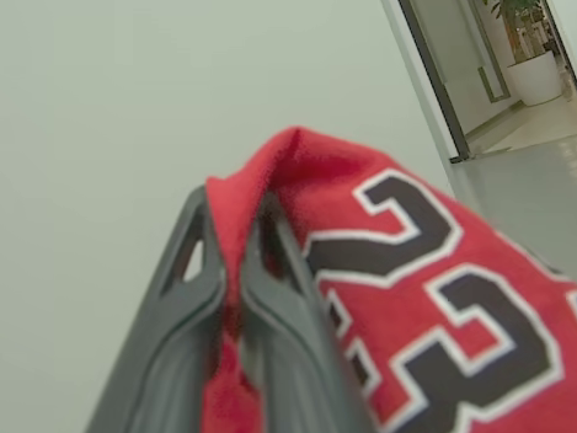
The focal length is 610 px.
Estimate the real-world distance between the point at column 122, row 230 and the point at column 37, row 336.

approx. 13.2 cm

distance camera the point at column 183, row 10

approx. 70.8 cm

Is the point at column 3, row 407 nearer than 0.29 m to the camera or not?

no

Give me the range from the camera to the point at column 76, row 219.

approx. 55.8 cm

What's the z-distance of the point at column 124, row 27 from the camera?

approx. 63.2 cm

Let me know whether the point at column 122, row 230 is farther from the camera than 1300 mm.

no

